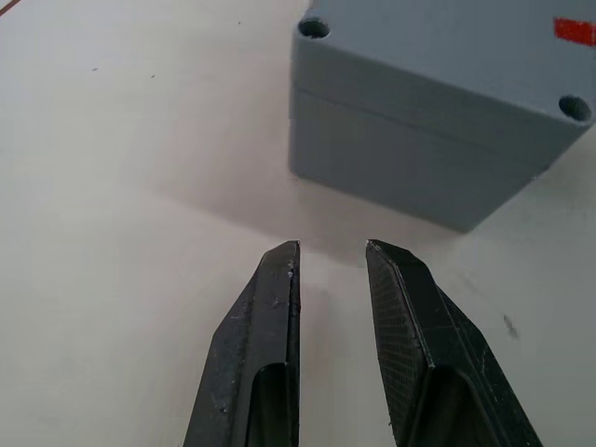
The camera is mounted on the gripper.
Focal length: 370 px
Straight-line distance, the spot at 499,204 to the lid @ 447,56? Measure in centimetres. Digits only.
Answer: 5
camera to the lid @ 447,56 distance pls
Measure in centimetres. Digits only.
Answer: 8
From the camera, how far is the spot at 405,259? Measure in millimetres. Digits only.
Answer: 79
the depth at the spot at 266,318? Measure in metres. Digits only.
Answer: 0.06
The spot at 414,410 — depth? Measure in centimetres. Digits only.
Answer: 6
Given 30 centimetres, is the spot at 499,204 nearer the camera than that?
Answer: Yes
